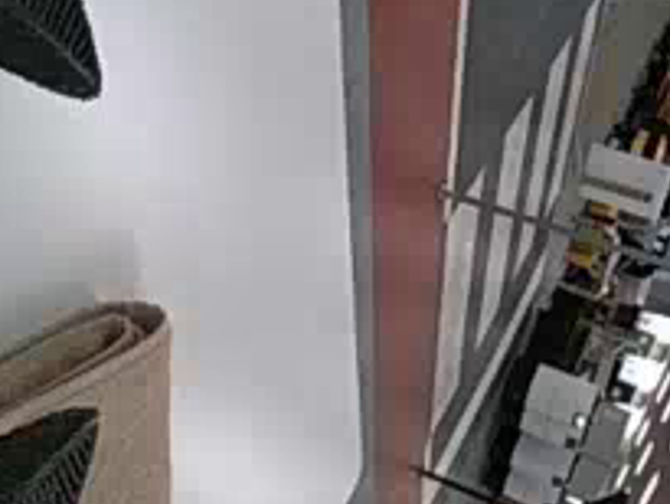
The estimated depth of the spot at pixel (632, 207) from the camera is 700 cm.
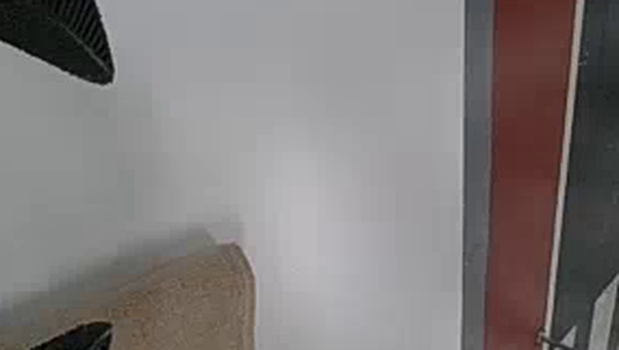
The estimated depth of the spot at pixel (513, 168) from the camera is 246 cm.
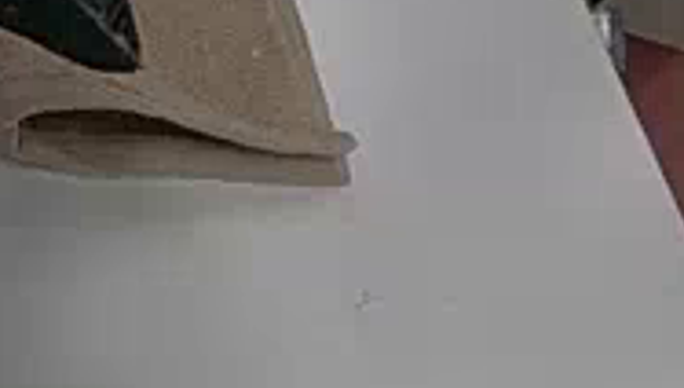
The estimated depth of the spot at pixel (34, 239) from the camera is 29 cm.
